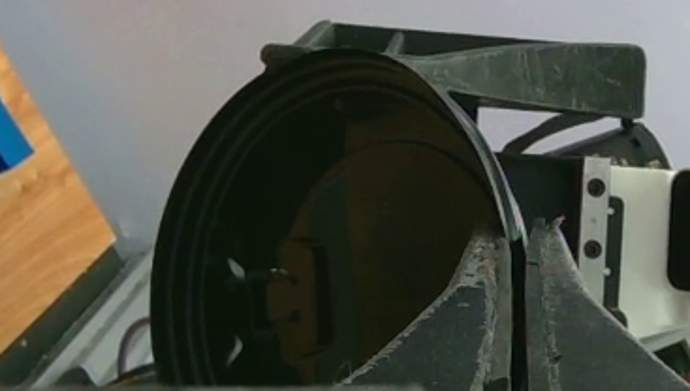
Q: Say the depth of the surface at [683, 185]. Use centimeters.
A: About 25.8 cm from the camera.
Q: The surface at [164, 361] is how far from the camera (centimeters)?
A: Maybe 18.6 cm.
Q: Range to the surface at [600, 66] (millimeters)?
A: That's 234 mm.
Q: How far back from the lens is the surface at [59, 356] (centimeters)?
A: Maybe 69.7 cm.
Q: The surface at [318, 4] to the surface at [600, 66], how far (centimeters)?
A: approx 57.8 cm
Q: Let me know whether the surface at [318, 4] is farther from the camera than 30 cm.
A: yep
